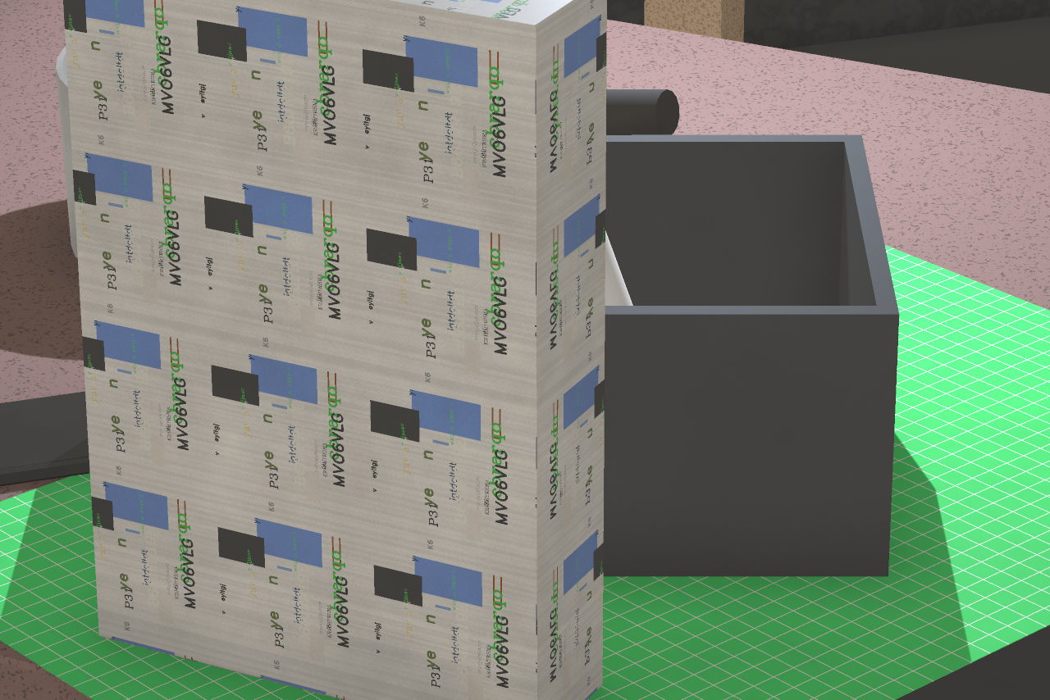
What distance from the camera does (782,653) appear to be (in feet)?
4.959

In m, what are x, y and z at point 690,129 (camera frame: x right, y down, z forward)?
(0.090, -0.120, 2.042)

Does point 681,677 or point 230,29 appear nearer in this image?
point 230,29

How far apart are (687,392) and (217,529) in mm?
204

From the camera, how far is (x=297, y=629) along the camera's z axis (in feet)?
4.839

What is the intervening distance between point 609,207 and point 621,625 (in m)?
0.250

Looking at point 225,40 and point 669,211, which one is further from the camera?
point 669,211

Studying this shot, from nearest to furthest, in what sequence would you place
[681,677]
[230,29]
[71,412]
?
[230,29], [681,677], [71,412]

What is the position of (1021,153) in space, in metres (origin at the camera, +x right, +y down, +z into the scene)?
(0.265, -0.105, 2.009)

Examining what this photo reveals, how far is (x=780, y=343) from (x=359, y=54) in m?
0.256

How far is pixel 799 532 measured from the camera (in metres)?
1.563

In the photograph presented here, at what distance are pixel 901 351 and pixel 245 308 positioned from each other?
0.451m

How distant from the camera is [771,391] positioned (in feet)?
5.040

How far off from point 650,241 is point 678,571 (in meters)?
0.204

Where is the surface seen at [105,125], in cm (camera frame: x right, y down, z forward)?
(-15.9, -8.5, 142.5)

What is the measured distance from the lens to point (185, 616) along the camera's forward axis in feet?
4.919

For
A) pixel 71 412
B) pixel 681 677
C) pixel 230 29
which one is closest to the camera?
pixel 230 29

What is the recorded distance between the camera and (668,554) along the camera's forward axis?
156.8cm

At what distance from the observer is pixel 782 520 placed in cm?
156.1

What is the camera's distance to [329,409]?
142.6 cm

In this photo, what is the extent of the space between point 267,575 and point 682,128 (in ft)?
2.091

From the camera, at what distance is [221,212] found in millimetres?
1415

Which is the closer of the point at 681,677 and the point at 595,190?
the point at 595,190
